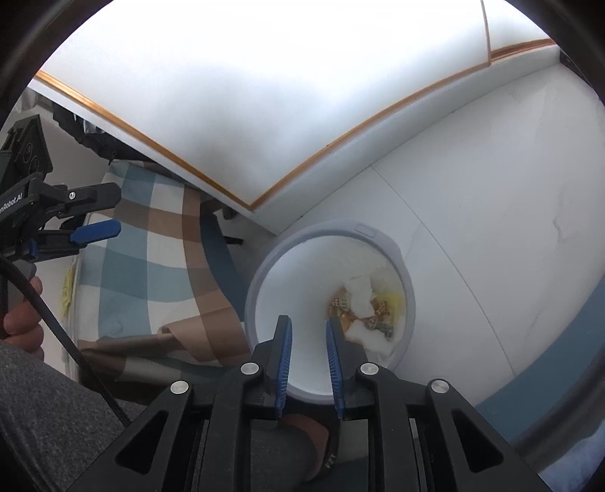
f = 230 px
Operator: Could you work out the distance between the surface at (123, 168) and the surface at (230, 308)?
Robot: Straight line: 0.362 m.
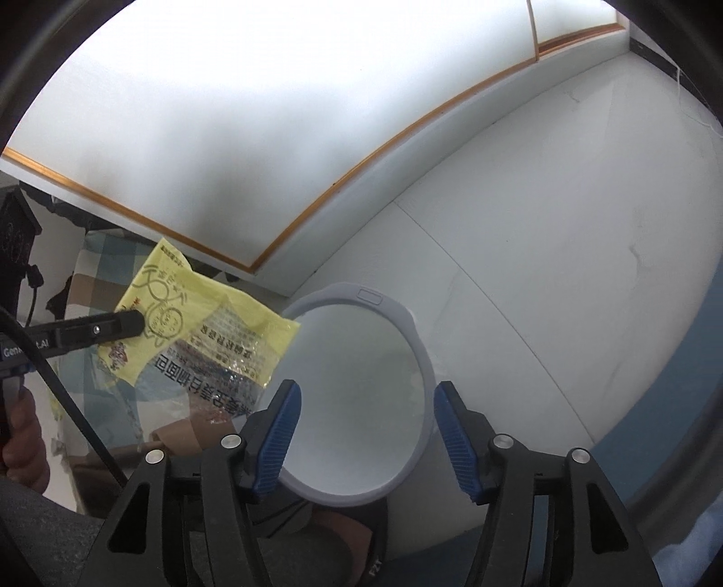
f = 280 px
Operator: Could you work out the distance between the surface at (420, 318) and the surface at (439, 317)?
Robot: Straight line: 0.031 m.
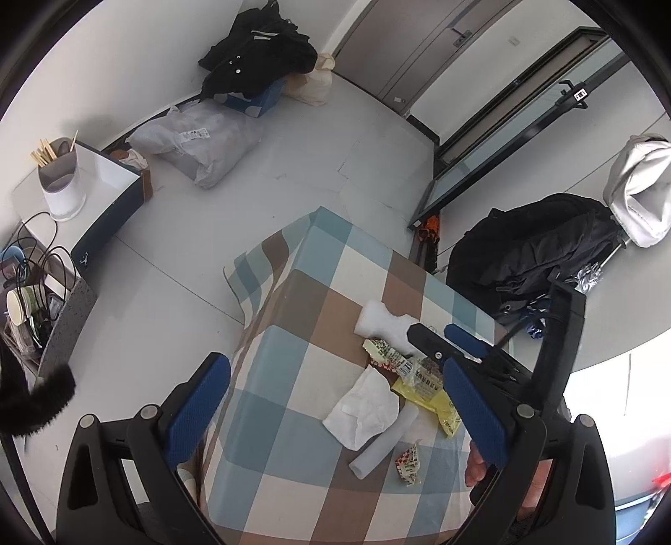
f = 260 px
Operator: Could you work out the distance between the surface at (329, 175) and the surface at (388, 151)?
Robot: Straight line: 0.632 m.
